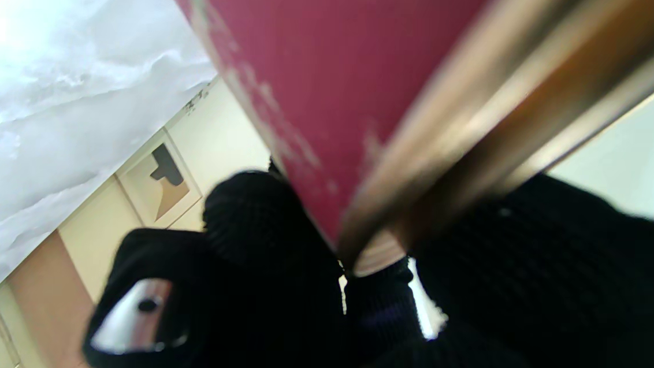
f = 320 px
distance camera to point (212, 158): 40.2 cm
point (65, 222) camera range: 43.7 cm
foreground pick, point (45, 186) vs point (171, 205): Point (45, 186)
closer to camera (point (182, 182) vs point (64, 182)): Point (64, 182)
